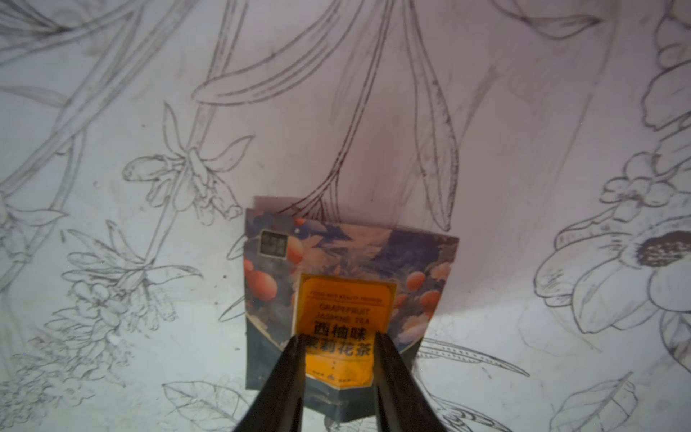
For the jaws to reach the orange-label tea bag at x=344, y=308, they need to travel 0.1 cm right, 1.8 cm up and 0.3 cm forward.
